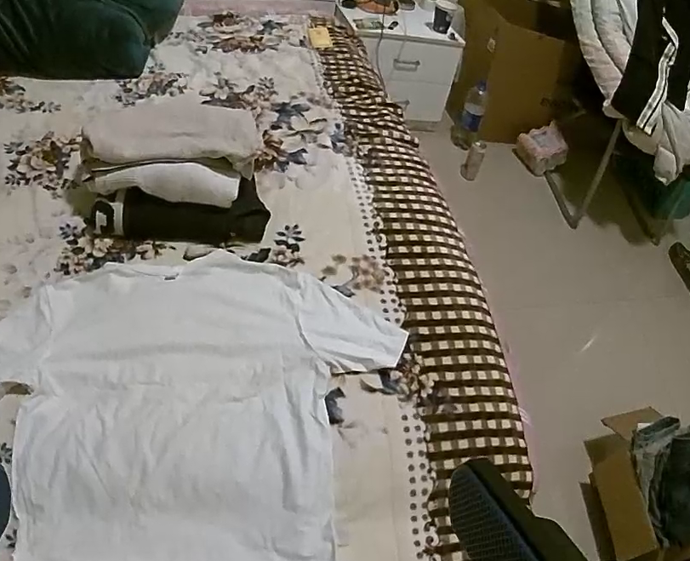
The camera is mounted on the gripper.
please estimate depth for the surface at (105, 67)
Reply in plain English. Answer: The depth of the surface at (105, 67) is 1.15 meters.
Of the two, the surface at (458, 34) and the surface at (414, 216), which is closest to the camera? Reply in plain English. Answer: Checking the surface at (458, 34) against the surface at (414, 216), the one with less depth is the surface at (414, 216).
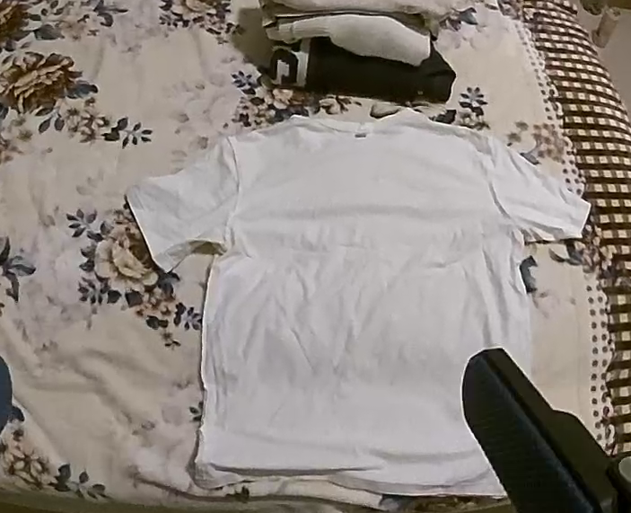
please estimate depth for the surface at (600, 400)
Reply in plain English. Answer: The depth of the surface at (600, 400) is 0.67 meters.
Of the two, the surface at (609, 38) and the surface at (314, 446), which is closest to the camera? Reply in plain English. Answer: Checking the surface at (609, 38) against the surface at (314, 446), the one with less depth is the surface at (314, 446).
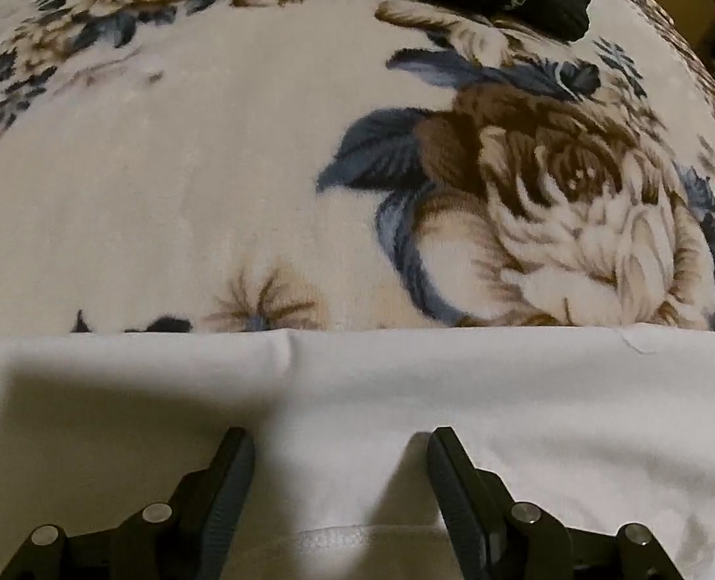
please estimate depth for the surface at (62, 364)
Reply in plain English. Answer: The depth of the surface at (62, 364) is 0.10 meters.
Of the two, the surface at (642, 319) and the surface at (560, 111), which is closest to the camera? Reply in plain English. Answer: Checking the surface at (642, 319) against the surface at (560, 111), the one with less depth is the surface at (642, 319).
